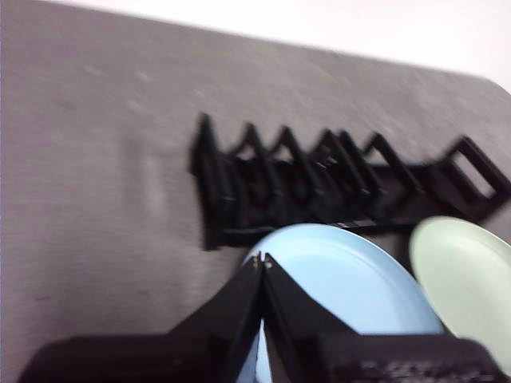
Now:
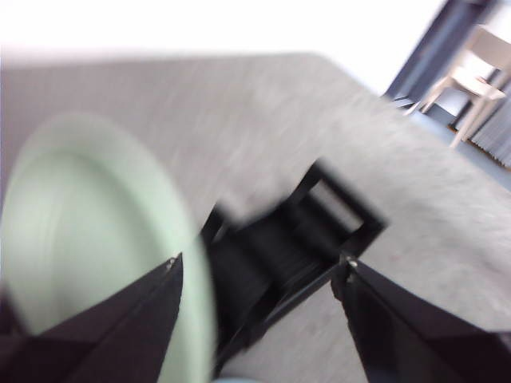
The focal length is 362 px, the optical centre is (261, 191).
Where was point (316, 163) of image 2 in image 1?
[462, 137]
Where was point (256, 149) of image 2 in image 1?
[407, 128]
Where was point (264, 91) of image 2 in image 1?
[423, 92]
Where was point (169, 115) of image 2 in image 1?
[342, 89]
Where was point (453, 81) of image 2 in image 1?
out of view
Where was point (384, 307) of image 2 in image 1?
on the gripper
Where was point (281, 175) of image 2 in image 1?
[424, 152]
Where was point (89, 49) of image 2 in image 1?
[292, 36]
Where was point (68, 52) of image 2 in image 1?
[278, 36]
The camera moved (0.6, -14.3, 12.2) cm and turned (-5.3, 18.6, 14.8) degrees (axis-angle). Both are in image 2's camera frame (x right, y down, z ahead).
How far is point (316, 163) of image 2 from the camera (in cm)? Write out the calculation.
Same point in image 1: (462, 137)
Lens distortion: small
With the camera's turn undone = (462, 137) rotated by (5.3, -18.6, -14.8) degrees = (309, 79)
Shift in y = 79 − 163 = -84 px
Pixels from centre = 79 − 191 = -112 px
Depth = (focal length × move down − pixels from centre × move ahead) / shift = (362 × (-14.3) − (-112) × 12.2) / (-84) = (-5176.6 − (-1366.4)) / (-84) = -3810.2 / (-84) = 45.4 cm
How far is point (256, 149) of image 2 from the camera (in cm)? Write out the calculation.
Same point in image 1: (407, 128)
Lens distortion: small
With the camera's turn undone = (407, 128) rotated by (5.3, -18.6, -14.8) degrees = (261, 79)
Shift in y = 79 − 149 = -70 px
Pixels from centre = 79 − 191 = -112 px
Depth = (focal length × move down − pixels from centre × move ahead) / shift = (362 × (-14.3) − (-112) × 12.2) / (-70) = (-5176.6 − (-1366.4)) / (-70) = -3810.2 / (-70) = 54.4 cm
